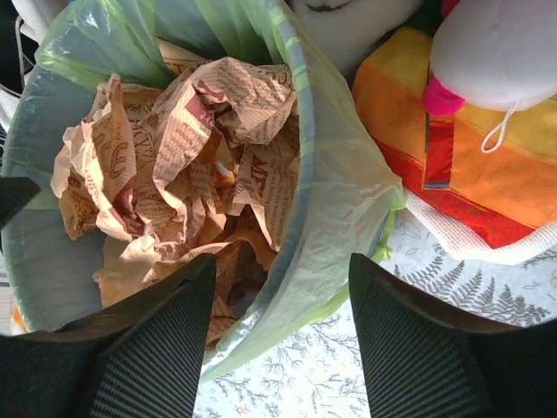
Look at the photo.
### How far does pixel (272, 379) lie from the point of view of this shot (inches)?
Approx. 17.1 in

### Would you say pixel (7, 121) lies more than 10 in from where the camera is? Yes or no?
Yes

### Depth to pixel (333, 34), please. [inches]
Approx. 13.6 in

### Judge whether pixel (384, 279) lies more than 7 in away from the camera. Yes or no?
No

